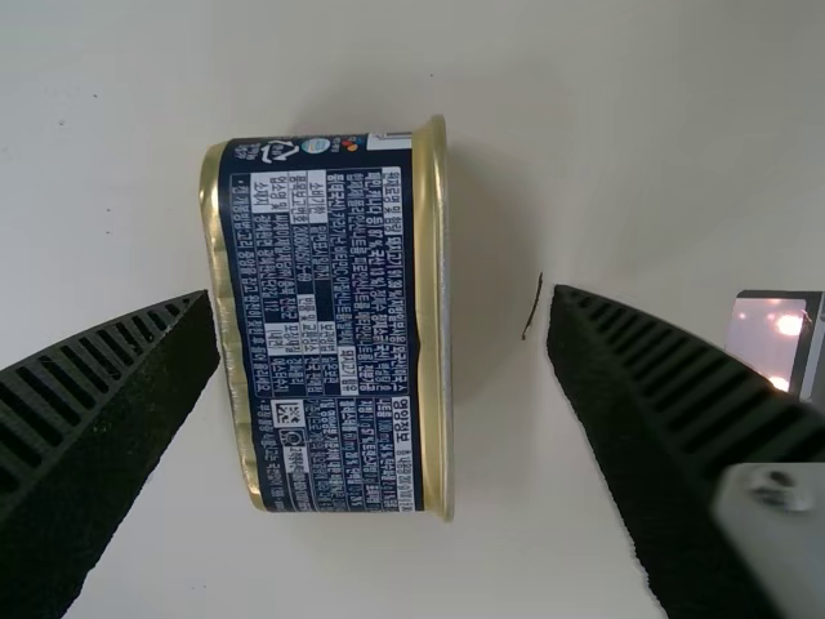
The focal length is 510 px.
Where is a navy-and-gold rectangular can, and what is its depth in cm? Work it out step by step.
Location: (322, 374)
Endpoints: (322, 137), (331, 512)
Span in pixels = √((331 − 322)² + (512 − 137)²) = 375 px
True span ≈ 8.8 cm
Distance from the camera = focal length × true span / span in pixels = 510 × 8.8 / 375 = 12.0 cm
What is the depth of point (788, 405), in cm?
7.3
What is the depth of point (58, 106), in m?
0.14
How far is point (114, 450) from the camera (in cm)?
8.3
